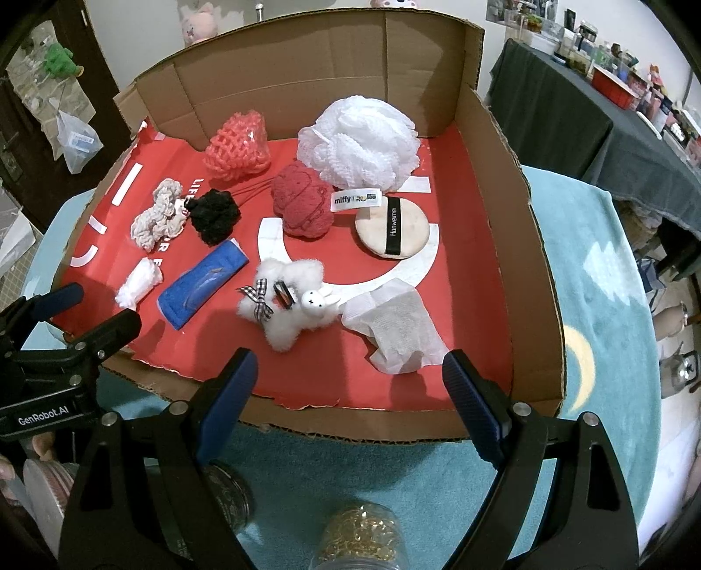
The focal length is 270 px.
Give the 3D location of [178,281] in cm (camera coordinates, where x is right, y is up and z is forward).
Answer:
(-12.0, -0.1, 16.4)

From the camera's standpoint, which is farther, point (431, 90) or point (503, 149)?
point (431, 90)

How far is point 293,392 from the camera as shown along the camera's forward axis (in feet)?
0.47

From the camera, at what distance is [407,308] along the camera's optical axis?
146 mm

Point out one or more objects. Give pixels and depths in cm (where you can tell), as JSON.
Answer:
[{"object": "white mesh bath pouf", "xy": [359, 140]}, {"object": "fluffy white plush toy", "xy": [289, 303], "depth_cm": 15.7}, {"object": "round powder puff", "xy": [392, 230], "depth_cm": 17.8}, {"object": "desk", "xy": [605, 272]}, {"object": "shallow cardboard box", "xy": [508, 184], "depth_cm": 12.5}, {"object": "crumpled white cloth", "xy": [397, 329], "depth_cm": 14.0}]

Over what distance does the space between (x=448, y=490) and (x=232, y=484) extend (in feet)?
0.42

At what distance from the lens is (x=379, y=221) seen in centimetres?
18.1

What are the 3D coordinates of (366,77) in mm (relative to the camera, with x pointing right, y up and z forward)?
(17, 181, 193)

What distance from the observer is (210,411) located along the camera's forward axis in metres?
0.07

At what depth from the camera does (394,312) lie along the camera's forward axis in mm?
145

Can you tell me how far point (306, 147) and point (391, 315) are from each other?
147 millimetres

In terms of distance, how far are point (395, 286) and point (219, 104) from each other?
257 mm

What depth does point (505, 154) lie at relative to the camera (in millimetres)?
125

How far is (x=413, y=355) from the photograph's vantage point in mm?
138

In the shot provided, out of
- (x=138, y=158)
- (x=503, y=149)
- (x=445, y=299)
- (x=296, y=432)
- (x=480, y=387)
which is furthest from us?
(x=138, y=158)

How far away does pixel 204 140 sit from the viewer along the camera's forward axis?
0.850 feet

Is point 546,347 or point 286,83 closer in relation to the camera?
point 546,347

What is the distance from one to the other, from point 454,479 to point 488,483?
0.02 metres
